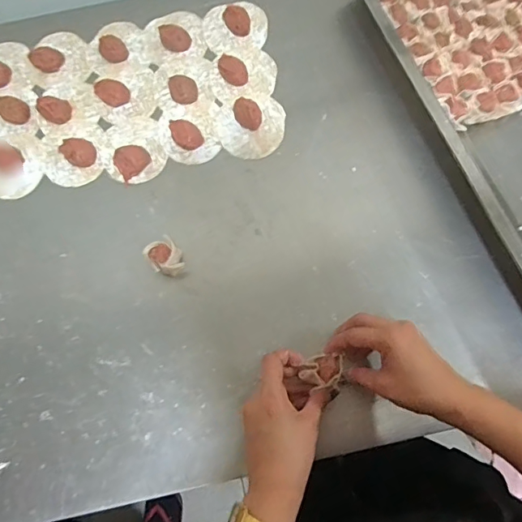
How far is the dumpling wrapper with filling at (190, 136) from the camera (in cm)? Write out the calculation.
Edge pixels: (194, 102), (194, 164)
Real size: about 7.5 cm
Apparent size = 164 - 102 = 62 px
Focal length: about 470 px
Distance from the camera = focal length * real size / apparent size = 470 * 7.5 / 62 = 56.9 cm
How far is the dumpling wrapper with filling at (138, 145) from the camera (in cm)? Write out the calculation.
Edge pixels: (100, 154), (167, 155)
Real size: about 7.9 cm
Apparent size = sqrt((167 - 100)^2 + (155 - 154)^2) = 67 px
Distance from the camera = focal length * real size / apparent size = 470 * 7.9 / 67 = 55.4 cm
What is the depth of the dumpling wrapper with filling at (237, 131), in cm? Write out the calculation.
Edge pixels: (215, 127), (285, 127)
Real size: about 8.3 cm
Apparent size = 285 - 215 = 70 px
Distance from the camera = focal length * real size / apparent size = 470 * 8.3 / 70 = 55.7 cm
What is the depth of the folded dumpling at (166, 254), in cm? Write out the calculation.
Edge pixels: (153, 241), (177, 276)
Real size: about 4.6 cm
Apparent size = sqrt((177 - 153)^2 + (276 - 241)^2) = 42 px
Distance from the camera = focal length * real size / apparent size = 470 * 4.6 / 42 = 51.5 cm
